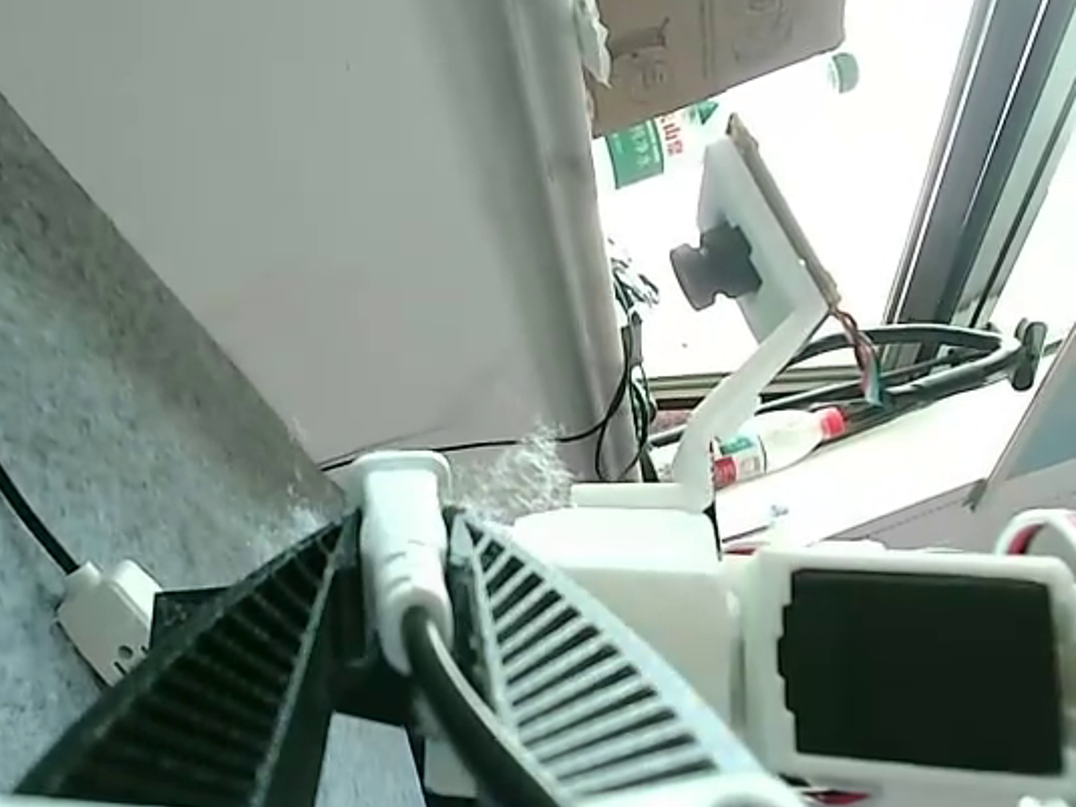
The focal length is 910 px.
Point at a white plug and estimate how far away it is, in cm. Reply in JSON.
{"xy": [103, 612], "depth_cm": 30.2}
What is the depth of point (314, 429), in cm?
70.6
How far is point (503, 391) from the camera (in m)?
0.742
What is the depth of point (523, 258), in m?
0.621
